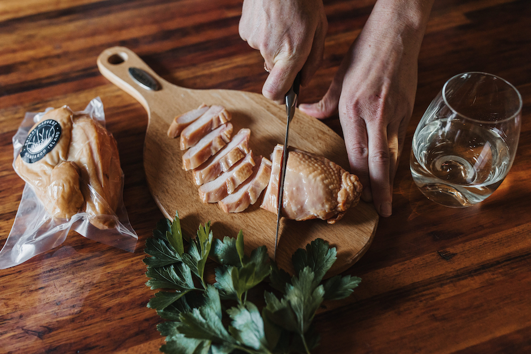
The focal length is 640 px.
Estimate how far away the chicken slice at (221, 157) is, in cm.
65.7
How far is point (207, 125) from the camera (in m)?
0.681
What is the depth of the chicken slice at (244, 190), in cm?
62.9
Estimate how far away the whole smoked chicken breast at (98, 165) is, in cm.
62.1
